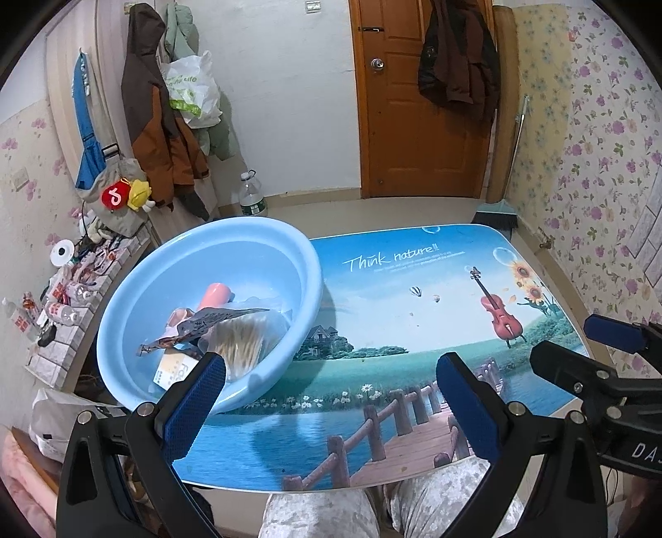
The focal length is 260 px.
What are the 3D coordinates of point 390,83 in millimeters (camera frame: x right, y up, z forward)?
(340, 1114, 1099)

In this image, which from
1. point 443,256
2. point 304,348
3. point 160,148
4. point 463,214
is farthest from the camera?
point 463,214

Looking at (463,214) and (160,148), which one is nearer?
(160,148)

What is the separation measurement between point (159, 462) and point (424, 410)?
225 millimetres

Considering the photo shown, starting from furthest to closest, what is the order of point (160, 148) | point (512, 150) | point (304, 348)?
1. point (512, 150)
2. point (160, 148)
3. point (304, 348)

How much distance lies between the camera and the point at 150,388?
192 mm

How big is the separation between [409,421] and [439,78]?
1.43 metres

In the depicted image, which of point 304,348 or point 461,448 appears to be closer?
point 461,448

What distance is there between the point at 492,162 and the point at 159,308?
1.91m

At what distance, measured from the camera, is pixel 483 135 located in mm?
1265

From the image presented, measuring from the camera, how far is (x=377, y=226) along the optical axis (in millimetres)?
1411

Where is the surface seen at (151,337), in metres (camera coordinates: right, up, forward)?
(-0.224, -0.071, 0.256)

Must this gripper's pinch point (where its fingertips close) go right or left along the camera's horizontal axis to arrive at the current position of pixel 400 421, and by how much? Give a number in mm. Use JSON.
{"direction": "right", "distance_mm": 65}

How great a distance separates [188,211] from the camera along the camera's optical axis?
117.6cm

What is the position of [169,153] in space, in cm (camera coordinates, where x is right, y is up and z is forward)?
(-65.3, 51.4, 78.4)

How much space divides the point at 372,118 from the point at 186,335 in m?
1.51

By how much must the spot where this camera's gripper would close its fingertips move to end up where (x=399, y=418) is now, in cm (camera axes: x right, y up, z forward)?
(6.4, -9.3, 7.4)

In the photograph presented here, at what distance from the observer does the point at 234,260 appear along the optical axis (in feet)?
1.05

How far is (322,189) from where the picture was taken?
63.46 inches

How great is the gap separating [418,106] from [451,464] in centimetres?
162.6

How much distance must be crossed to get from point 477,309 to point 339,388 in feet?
0.65

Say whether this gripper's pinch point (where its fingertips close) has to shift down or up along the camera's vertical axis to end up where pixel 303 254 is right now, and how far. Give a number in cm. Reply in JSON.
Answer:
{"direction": "up", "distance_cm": 6.0}

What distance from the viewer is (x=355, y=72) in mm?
1065

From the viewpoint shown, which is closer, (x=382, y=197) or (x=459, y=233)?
(x=459, y=233)

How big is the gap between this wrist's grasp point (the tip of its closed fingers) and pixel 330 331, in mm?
158

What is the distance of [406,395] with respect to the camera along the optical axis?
221 mm

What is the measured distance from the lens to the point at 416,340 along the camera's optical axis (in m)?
0.27
